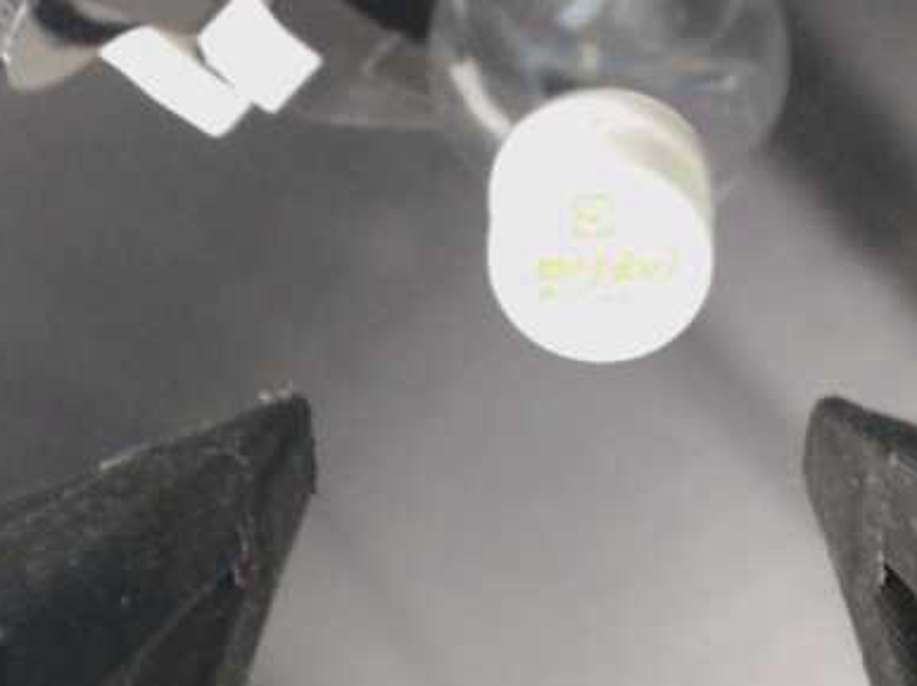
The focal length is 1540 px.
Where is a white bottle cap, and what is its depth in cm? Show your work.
Location: (599, 231)
Opposite edges: (601, 89), (601, 361)
Apparent size = 361 − 89 = 272 px
True size ≈ 3.6 cm
Distance = focal length × true size ÷ apparent size = 1540 × 3.6 ÷ 272 = 20.4 cm
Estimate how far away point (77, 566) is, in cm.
10.1
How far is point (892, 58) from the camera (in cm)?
37.3
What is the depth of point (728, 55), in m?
0.255
